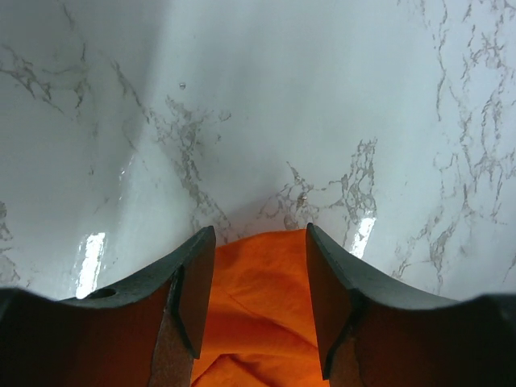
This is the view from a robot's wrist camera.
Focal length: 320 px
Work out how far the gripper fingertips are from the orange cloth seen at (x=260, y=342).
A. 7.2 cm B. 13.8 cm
A
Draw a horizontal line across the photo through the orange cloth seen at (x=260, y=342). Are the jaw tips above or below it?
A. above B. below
A
